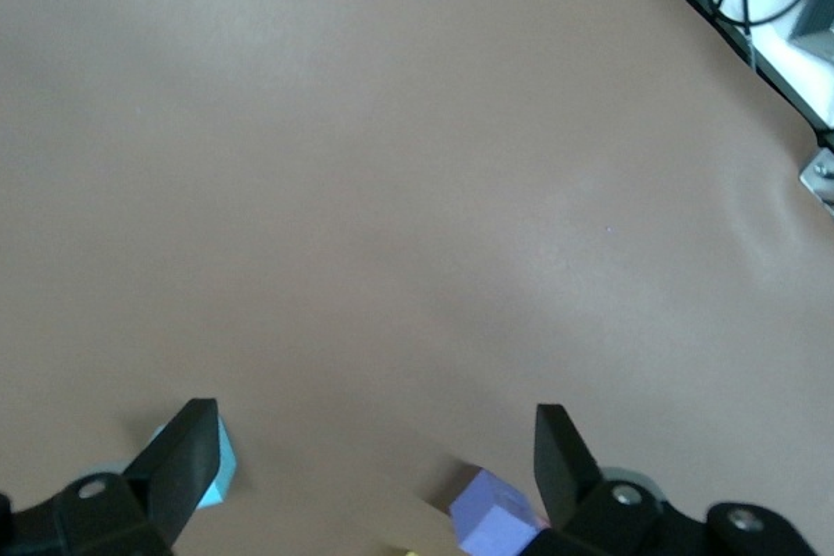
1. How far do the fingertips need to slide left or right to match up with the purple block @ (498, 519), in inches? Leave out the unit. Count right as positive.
3.7
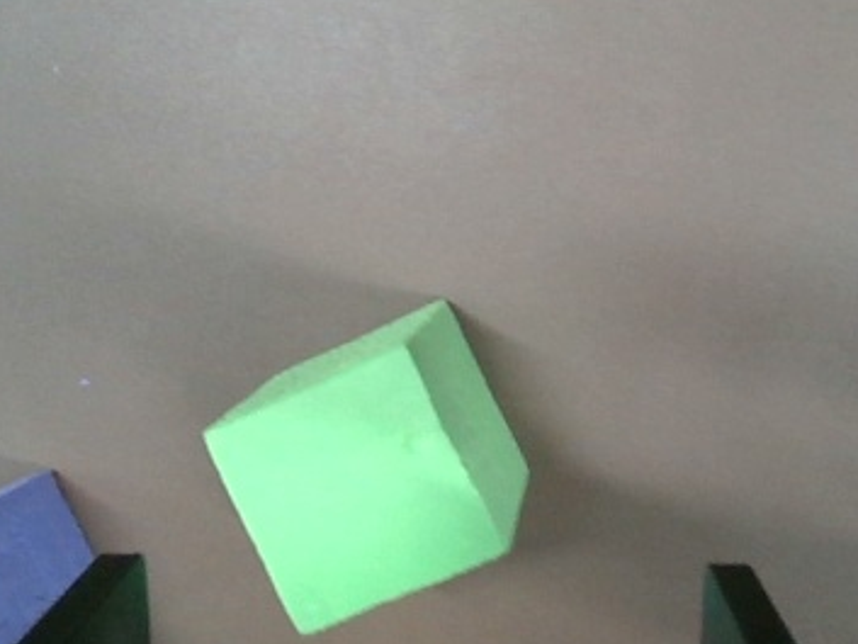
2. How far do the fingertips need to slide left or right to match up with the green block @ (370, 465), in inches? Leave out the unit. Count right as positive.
-0.7
